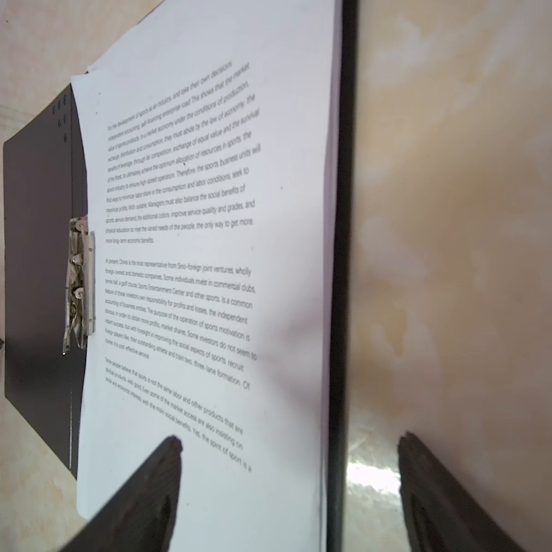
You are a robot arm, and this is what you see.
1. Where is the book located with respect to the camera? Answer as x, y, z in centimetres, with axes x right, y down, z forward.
(-3.9, -7.9, 14.9)
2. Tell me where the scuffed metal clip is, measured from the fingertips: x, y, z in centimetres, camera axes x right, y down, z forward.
(-16.1, -7.7, 14.7)
